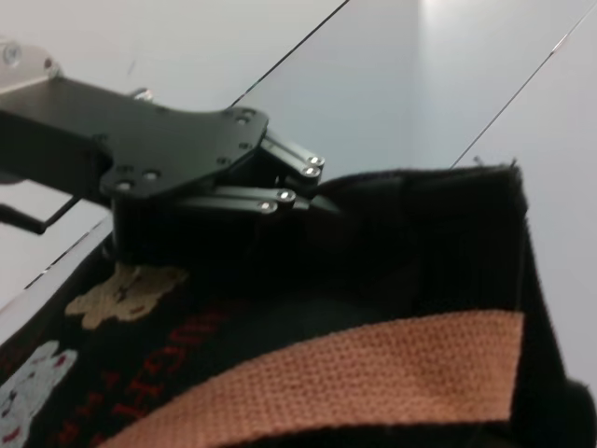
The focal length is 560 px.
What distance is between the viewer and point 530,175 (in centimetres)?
72.5

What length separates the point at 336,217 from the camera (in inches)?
5.19

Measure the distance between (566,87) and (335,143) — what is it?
33.2 centimetres

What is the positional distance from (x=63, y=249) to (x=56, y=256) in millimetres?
14

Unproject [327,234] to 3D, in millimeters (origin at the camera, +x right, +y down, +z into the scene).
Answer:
(5, 2, 133)

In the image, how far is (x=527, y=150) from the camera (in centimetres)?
74.8

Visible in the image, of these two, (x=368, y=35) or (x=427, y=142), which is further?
(x=368, y=35)

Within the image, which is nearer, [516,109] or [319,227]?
[319,227]

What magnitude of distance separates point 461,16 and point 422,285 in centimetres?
93.0

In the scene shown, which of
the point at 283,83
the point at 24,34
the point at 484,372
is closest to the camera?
the point at 484,372

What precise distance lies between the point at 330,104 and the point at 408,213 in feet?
2.696

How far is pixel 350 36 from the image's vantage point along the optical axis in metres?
1.008

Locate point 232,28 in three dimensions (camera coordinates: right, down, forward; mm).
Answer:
(-119, -326, 940)

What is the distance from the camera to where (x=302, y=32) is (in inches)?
40.83

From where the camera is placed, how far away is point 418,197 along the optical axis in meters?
0.124

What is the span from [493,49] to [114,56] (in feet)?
1.873

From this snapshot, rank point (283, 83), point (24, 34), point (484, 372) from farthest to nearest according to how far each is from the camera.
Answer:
point (283, 83) → point (24, 34) → point (484, 372)

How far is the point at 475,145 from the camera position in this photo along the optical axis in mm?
781

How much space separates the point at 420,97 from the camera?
34.26 inches

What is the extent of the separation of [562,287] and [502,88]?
335mm

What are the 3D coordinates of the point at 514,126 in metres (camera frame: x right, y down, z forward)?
(0.287, -0.136, 0.779)

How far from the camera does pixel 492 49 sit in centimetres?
88.2

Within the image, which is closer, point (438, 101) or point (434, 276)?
point (434, 276)
